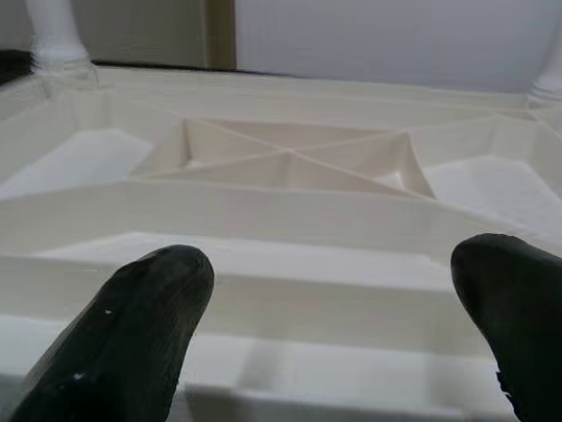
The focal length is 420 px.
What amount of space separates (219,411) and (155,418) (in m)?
0.051

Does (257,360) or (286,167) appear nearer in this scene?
(257,360)

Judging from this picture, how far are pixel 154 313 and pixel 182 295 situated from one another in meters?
0.013

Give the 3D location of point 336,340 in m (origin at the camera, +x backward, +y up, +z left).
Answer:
(-0.149, -0.046, -0.020)

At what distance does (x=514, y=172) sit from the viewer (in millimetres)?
280

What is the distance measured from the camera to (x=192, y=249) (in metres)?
0.099

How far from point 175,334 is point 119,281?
1.4cm

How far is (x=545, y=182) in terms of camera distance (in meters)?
0.264

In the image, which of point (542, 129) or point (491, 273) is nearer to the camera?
point (491, 273)

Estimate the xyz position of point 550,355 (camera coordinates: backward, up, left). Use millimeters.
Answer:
(-64, -23, -42)

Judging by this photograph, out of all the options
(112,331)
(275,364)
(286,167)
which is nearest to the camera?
(112,331)

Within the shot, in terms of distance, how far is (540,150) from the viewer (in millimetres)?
283

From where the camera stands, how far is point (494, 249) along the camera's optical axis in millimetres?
87

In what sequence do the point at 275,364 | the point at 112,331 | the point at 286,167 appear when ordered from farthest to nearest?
the point at 286,167
the point at 275,364
the point at 112,331

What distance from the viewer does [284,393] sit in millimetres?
116

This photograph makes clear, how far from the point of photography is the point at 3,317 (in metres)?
0.160

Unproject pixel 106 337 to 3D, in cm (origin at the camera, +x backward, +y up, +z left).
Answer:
(-6.3, -1.9, 2.6)

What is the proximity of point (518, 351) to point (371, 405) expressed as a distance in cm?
5.1

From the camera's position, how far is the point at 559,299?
2.61 inches

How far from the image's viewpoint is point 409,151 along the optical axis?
265 mm

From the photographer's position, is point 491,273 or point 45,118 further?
point 45,118
